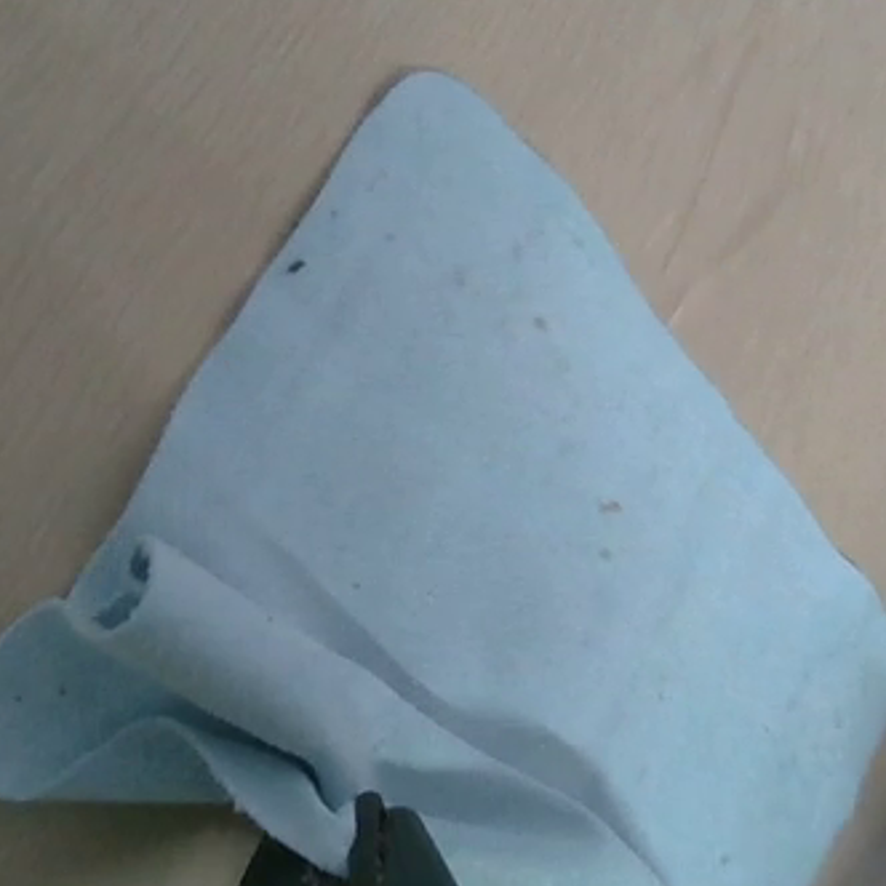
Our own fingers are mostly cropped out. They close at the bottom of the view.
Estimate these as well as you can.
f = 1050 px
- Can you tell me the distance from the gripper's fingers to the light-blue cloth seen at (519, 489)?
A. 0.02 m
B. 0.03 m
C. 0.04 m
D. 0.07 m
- C. 0.04 m
